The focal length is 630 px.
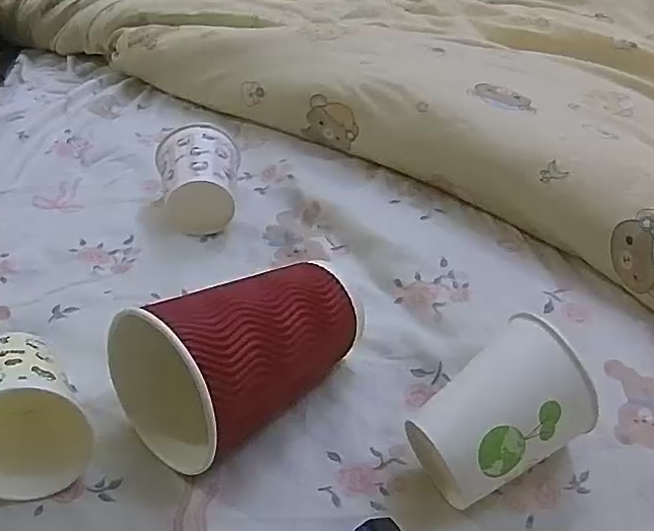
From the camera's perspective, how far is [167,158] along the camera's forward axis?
1.590 feet

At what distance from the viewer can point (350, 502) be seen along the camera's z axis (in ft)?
0.968

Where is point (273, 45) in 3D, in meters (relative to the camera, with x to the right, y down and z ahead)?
(-0.041, -0.221, 0.605)

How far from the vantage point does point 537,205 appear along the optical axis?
43.6 centimetres

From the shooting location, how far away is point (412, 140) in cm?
49.8

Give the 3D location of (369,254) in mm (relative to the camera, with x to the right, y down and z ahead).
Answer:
(31, -8, 451)

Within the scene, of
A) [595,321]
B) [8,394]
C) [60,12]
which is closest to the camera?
[8,394]

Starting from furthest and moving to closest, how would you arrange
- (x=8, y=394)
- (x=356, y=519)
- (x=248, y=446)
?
(x=248, y=446) → (x=356, y=519) → (x=8, y=394)

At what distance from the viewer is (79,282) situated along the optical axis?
1.398 feet

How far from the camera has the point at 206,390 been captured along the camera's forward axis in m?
0.262

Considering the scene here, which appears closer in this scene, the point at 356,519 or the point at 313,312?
the point at 356,519

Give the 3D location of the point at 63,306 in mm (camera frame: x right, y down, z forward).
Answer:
(-181, 27, 403)

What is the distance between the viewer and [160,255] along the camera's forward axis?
45.9cm

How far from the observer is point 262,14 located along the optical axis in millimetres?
690

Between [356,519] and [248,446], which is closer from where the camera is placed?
[356,519]

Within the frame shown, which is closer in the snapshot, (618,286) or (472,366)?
(472,366)

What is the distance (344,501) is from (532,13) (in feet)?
2.163

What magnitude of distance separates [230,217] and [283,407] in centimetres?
19.9

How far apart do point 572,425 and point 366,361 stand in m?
0.138

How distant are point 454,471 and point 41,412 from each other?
0.193 meters

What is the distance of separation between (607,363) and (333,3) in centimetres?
58.7

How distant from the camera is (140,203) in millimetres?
515

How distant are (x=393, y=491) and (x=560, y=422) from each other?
0.091 m
